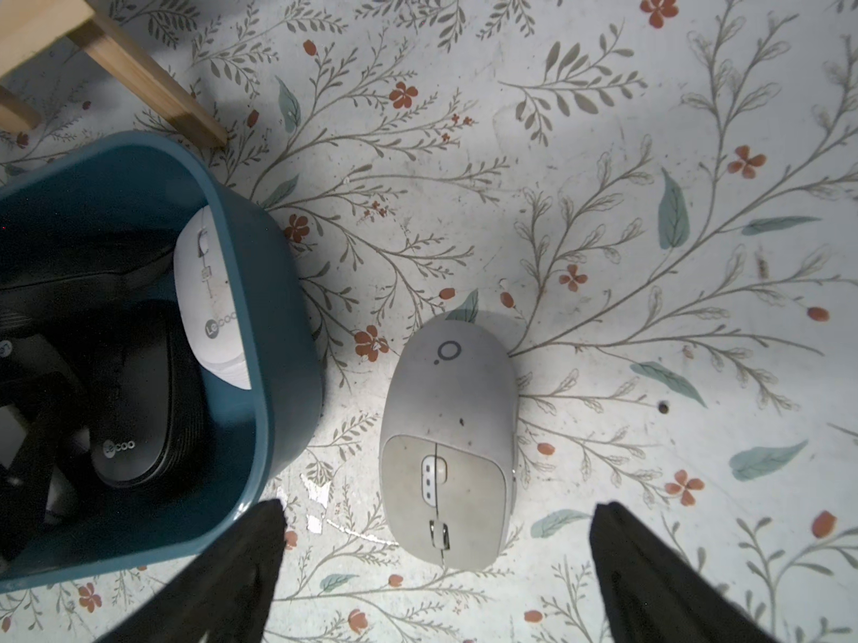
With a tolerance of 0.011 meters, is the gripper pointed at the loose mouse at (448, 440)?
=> no
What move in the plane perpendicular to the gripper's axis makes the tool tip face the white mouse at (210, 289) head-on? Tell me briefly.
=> It needs 0.118 meters to the left and 0.018 meters up.
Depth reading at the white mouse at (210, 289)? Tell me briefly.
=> Depth: 0.181 meters.
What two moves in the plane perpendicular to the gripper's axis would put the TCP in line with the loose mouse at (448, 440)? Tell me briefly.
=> Shift 0.001 meters to the right and 0.022 meters down.
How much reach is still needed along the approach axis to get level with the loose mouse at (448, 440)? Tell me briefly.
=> 0.050 meters along the approach axis.
